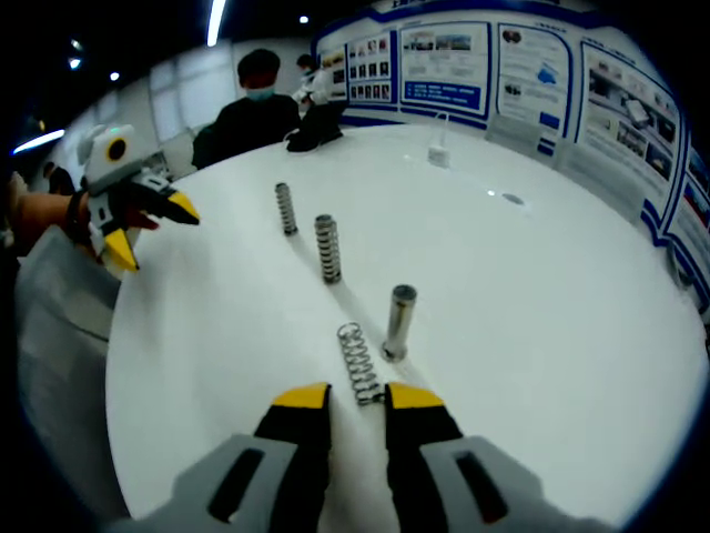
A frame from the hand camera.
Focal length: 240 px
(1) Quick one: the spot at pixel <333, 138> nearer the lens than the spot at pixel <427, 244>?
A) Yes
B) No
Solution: B) No
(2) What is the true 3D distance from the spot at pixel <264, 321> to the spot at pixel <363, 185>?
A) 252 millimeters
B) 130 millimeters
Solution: A) 252 millimeters
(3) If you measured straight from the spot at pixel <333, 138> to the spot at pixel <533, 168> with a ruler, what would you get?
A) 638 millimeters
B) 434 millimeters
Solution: A) 638 millimeters
